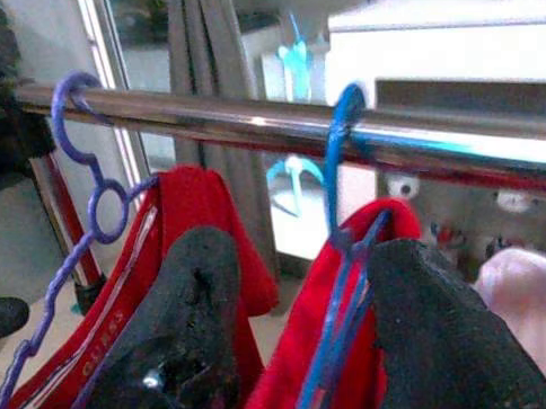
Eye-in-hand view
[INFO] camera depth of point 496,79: 50.8 cm.
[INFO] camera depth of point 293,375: 17.1 cm.
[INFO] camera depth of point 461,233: 78.2 cm.
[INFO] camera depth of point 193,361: 6.5 cm.
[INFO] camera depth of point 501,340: 6.6 cm.
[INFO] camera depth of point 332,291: 20.2 cm.
